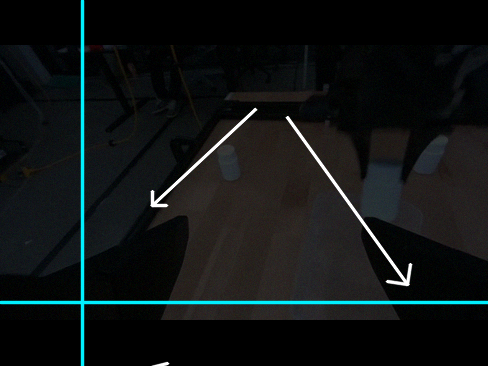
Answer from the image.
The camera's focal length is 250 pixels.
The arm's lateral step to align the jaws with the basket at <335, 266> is 12.1 cm to the right.
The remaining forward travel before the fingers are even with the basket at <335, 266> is 20.7 cm.
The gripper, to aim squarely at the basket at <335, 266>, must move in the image down.
